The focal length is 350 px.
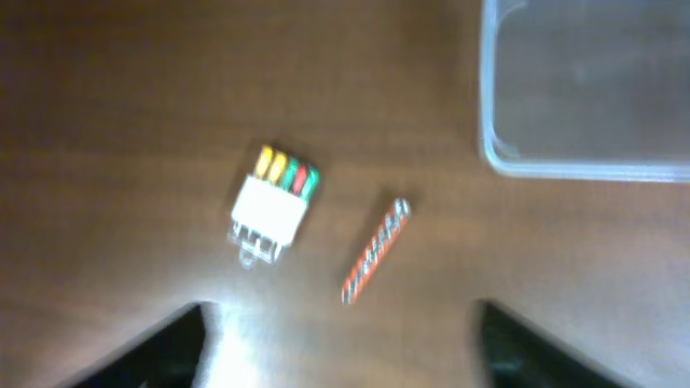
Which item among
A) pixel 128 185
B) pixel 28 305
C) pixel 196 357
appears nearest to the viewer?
pixel 196 357

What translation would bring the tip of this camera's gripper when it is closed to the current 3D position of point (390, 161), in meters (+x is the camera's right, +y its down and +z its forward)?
(0.047, -0.069, 0.266)

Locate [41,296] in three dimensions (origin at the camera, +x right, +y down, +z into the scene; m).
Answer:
(-0.415, 0.139, 0.471)

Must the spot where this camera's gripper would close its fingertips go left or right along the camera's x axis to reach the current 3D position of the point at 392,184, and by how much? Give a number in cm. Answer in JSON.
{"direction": "right", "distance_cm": 4.9}

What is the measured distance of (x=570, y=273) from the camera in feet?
1.090

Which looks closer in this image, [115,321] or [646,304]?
[646,304]

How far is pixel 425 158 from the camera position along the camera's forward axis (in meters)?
0.354

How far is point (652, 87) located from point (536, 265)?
0.189m

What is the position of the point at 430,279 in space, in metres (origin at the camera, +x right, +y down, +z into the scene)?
(0.087, 0.087, 0.360)

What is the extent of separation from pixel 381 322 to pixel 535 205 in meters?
0.196

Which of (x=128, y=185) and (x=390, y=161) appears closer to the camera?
(x=390, y=161)

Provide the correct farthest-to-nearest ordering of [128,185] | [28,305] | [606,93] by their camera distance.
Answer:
[28,305] > [128,185] > [606,93]

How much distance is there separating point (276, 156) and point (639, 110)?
0.345 meters

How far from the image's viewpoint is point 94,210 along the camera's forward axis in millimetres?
444

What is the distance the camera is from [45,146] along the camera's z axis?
1.492 feet

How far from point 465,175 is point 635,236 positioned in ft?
0.531

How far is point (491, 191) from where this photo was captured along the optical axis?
343 millimetres

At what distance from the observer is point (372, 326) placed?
0.376m

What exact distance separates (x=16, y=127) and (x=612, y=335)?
0.740m

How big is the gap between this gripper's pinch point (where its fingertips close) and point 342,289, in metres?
0.293

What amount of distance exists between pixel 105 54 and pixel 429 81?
1.292 ft

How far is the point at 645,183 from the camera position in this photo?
0.315 m

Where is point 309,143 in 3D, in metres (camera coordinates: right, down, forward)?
(-0.039, -0.055, 0.378)

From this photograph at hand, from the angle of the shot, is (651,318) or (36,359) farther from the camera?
(36,359)

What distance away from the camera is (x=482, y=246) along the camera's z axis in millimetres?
348

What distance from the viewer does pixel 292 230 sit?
1.191ft

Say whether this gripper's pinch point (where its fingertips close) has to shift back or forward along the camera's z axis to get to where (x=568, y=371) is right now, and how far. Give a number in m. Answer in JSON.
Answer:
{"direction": "back", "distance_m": 0.034}
